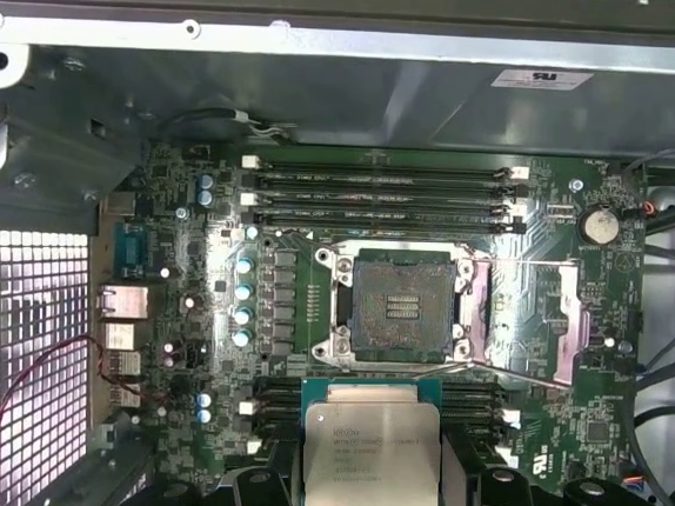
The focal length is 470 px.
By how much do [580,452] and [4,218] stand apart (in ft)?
1.049

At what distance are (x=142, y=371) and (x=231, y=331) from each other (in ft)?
0.174

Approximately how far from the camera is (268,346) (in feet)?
0.894

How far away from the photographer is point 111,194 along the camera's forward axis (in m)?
0.247

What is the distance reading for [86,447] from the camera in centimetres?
23.7

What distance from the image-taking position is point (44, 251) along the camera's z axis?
0.199 m

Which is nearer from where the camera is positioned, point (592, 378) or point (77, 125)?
point (77, 125)

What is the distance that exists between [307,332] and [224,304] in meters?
0.052

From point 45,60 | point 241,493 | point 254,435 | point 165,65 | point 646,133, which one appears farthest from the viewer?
point 254,435

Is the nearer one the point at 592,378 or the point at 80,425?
the point at 80,425

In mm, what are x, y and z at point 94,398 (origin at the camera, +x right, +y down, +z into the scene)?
(-126, 76, 240)

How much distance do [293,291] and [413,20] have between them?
17.5cm

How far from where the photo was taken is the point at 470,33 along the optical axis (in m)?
0.122

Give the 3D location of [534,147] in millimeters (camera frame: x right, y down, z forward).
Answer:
(112, -60, 262)

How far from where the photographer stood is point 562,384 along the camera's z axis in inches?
8.62

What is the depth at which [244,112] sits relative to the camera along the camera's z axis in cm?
22.5

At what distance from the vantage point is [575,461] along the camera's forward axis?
275mm

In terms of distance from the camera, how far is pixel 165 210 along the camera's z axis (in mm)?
272

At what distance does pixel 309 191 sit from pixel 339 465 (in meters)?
0.165

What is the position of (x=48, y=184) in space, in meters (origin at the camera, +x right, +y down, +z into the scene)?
(-0.107, -0.026, 0.173)

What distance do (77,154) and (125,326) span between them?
0.102 m

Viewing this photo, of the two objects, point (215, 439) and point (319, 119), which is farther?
point (215, 439)

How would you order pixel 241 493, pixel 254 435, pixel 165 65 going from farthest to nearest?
pixel 254 435 > pixel 165 65 > pixel 241 493
